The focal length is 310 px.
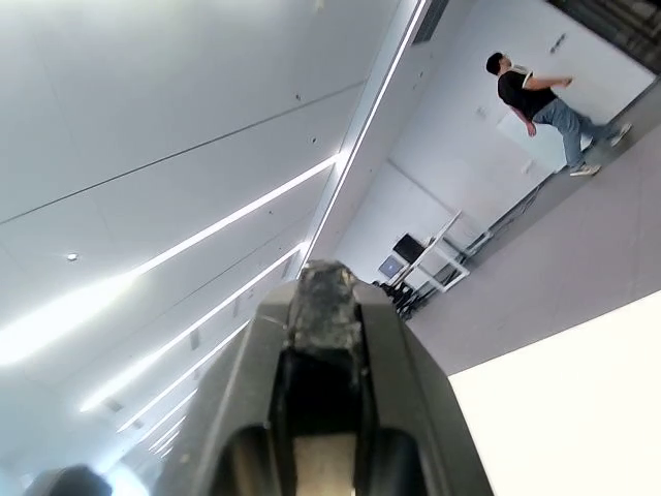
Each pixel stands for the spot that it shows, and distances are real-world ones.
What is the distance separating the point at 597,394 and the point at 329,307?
1.275 feet

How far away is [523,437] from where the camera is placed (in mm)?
361

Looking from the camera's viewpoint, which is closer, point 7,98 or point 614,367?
point 614,367

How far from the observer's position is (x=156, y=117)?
2065 millimetres

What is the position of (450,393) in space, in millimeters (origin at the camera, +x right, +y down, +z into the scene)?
(24, 25, 62)

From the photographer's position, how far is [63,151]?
1.790 meters

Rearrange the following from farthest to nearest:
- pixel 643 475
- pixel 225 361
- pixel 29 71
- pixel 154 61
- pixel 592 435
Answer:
pixel 154 61
pixel 29 71
pixel 592 435
pixel 643 475
pixel 225 361

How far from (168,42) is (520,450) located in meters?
2.385

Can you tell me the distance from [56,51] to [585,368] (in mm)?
2257

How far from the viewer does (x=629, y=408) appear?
277mm

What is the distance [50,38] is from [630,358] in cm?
226.2

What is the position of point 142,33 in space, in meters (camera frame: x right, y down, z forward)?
(-1.014, -1.257, 1.686)

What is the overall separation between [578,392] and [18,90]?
90.34 inches

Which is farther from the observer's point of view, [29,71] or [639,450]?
[29,71]

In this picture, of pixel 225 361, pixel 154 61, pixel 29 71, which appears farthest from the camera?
pixel 154 61

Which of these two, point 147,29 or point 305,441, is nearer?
point 305,441

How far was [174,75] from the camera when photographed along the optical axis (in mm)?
1963

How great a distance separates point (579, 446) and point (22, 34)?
2.245 metres

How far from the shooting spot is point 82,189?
2018mm

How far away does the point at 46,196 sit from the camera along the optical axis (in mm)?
1889

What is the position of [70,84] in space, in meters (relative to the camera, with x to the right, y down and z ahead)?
(-1.334, -0.937, 1.598)

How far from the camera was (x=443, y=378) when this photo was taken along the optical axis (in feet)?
0.209

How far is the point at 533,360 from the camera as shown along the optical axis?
45.6cm
